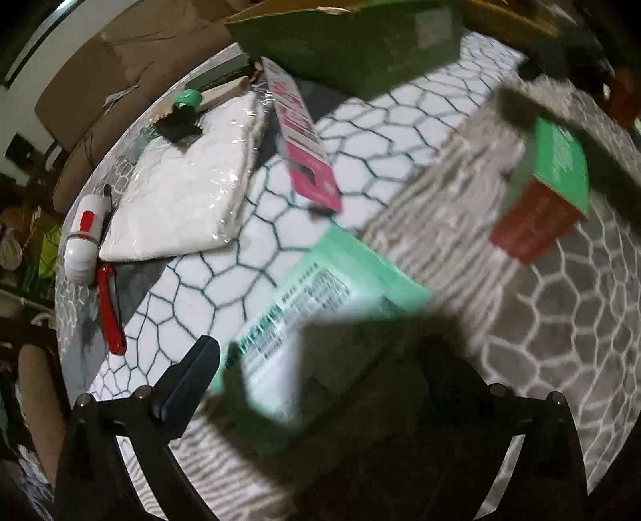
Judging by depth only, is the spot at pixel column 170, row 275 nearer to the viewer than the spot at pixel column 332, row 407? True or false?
false

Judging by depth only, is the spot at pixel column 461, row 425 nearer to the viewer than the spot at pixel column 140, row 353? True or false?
true

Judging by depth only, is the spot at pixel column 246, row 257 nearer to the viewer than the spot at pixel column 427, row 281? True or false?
false

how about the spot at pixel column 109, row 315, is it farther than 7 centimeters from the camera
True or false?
true

